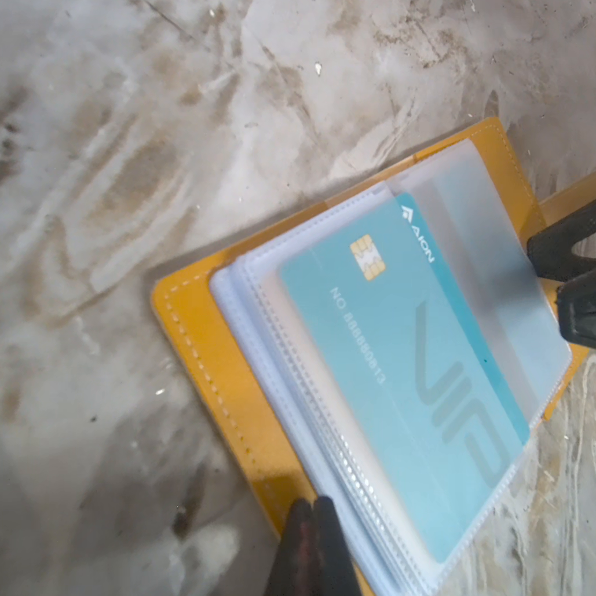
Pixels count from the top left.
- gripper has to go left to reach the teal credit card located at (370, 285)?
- Nope
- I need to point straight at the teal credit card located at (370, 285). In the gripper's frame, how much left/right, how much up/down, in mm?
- It's 18 millimetres to the right and 43 millimetres up.
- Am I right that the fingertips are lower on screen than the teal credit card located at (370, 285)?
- Yep.
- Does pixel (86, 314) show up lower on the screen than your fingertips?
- Nope.
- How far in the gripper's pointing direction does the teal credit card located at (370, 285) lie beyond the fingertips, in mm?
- Something like 38 millimetres.
